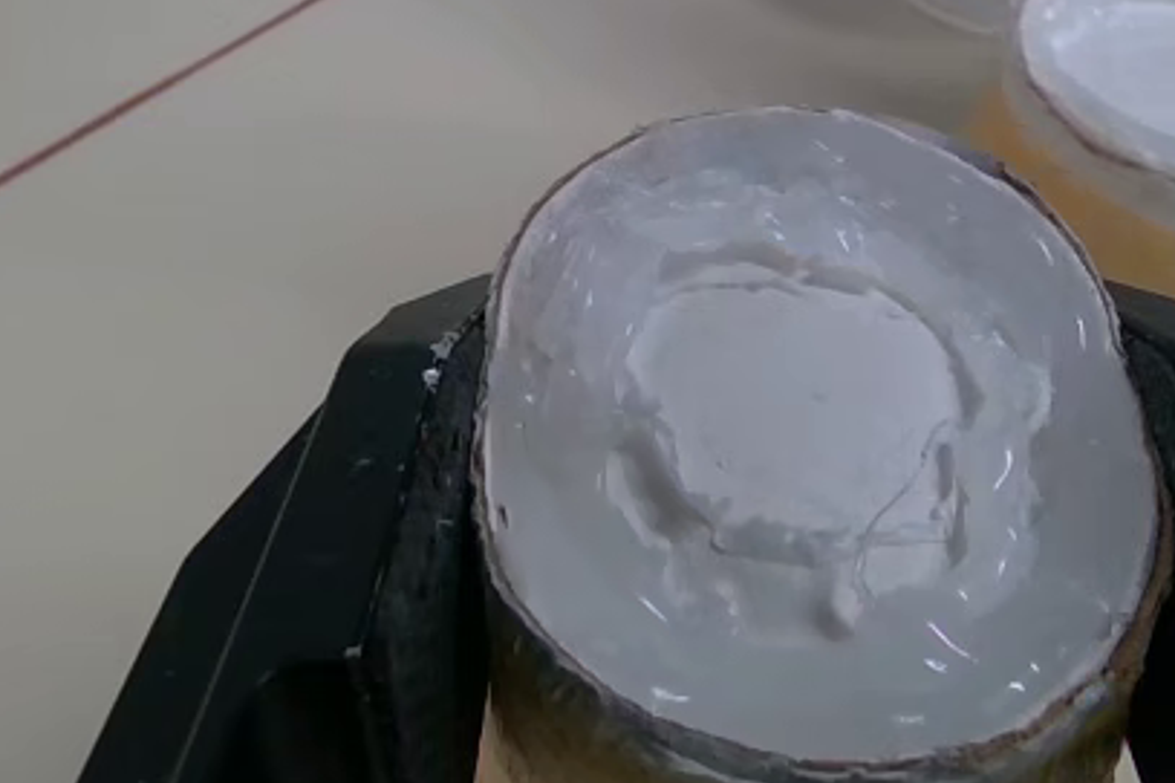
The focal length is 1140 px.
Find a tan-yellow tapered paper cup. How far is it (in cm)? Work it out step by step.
Pixel: (821, 495)
Edges: (480, 511), (1164, 511)
Span in pixels = 1164 - 480 = 684 px
Actual span ≈ 4.3 cm
Distance from the camera = focal length · actual span / span in pixels = 1140 · 4.3 / 684 = 7.2 cm
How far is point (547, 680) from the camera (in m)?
0.07
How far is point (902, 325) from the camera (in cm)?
8.1
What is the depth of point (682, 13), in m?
0.29
